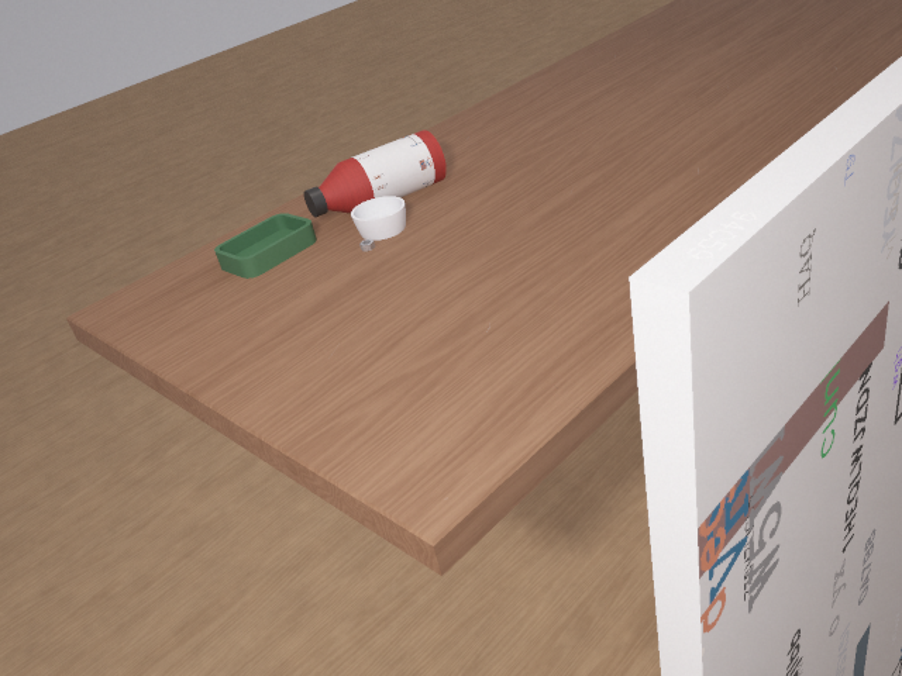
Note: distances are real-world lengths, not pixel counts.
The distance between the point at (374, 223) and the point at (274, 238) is 12.4 cm.
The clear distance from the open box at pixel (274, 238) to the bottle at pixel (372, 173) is 1.1 cm.
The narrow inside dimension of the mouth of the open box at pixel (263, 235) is 5.3 cm.
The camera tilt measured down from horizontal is 32°.
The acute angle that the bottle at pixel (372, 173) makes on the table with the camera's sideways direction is 31°.
